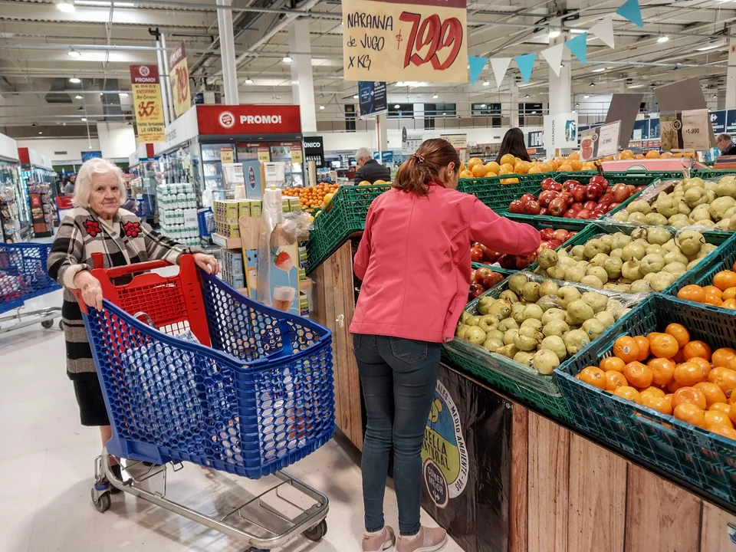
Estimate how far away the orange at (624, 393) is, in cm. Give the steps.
Edge pixels: (616, 387), (638, 396)
Real size ≈ 6.7 cm
Apparent size = √((638 − 616)² + (396 − 387)²) = 24 px
Focal length ≈ 550 px
Depth = focal length × real size ÷ apparent size = 550 × 6.7 ÷ 24 = 153.5 cm
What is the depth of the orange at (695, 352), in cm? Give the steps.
Edge pixels: (681, 350), (711, 350)
Real size ≈ 9.3 cm
Apparent size = 711 − 681 = 30 px
Depth = focal length × real size ÷ apparent size = 550 × 9.3 ÷ 30 = 170.5 cm
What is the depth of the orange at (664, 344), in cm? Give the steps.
Edge pixels: (650, 345), (679, 346)
Real size ≈ 9.2 cm
Apparent size = √((679 − 650)² + (346 − 345)²) = 29 px
Depth = focal length × real size ÷ apparent size = 550 × 9.2 ÷ 29 = 174.5 cm
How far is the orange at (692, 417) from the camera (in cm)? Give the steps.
Edge pixels: (673, 411), (706, 424)
Real size ≈ 9.0 cm
Apparent size = √((706 − 673)² + (424 − 411)²) = 35 px
Depth = focal length × real size ÷ apparent size = 550 × 9.0 ÷ 35 = 141.4 cm
